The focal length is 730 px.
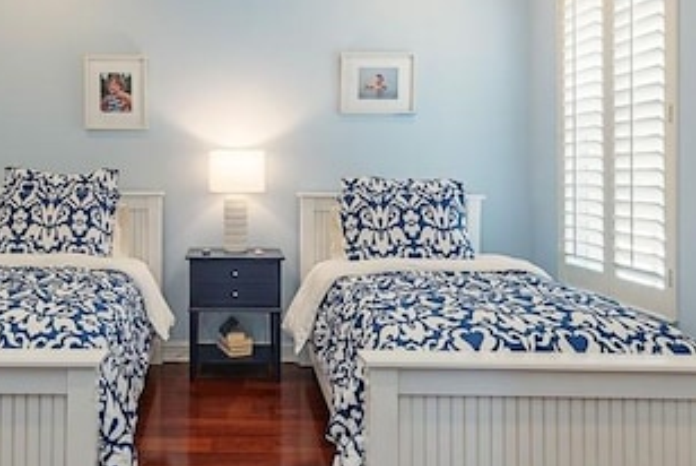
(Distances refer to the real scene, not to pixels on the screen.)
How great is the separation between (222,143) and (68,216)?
3.42ft

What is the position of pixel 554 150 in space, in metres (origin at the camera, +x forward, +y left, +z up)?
(4.17, -1.09, 0.46)

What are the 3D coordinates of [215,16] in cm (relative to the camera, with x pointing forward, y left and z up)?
(411, 78, 127)

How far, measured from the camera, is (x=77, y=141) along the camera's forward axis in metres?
4.04

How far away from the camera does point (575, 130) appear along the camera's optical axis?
3932 millimetres

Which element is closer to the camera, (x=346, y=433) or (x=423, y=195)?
(x=346, y=433)

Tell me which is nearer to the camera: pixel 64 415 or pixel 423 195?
pixel 64 415

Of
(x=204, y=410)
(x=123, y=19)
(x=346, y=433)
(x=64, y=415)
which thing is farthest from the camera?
(x=123, y=19)

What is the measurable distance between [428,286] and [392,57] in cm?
174

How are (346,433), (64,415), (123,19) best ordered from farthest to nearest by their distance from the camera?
(123,19) → (346,433) → (64,415)

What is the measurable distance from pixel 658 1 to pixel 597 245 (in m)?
1.16

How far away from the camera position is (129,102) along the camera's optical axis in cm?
404

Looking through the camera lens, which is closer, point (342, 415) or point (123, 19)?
point (342, 415)

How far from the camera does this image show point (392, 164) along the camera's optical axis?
436 cm

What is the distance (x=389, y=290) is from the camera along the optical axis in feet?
9.76

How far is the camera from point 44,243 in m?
3.45

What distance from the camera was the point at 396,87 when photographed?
4304 mm

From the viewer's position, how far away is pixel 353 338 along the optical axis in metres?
2.73

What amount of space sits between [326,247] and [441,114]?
1041 millimetres

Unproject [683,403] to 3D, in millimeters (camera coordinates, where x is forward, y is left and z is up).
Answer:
(2116, -849, -433)

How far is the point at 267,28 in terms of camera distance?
4.17m

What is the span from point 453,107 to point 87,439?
10.2ft

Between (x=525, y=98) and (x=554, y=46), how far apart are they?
15.9 inches
